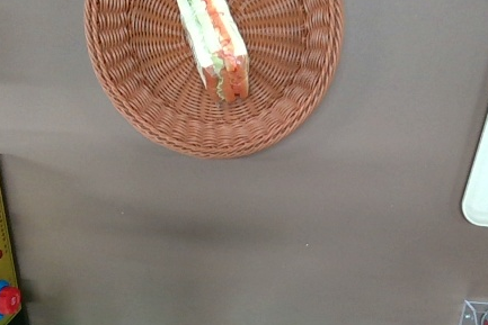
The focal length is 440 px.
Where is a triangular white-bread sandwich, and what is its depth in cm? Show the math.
Pixel: (211, 29)
Edges: (190, 42), (237, 27)
Size in pixels = sqrt((237 - 190)**2 + (42 - 27)**2) = 49 px
Real size ~ 5.2 cm
Distance = focal length * real size / size in pixels = 440 * 5.2 / 49 = 46.7 cm
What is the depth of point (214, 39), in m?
0.450
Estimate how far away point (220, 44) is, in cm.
44.5
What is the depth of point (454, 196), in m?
0.615
